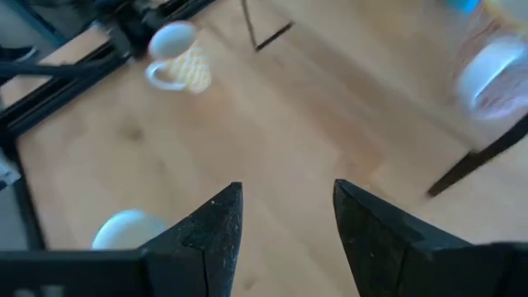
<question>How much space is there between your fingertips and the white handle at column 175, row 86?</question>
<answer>437 mm</answer>
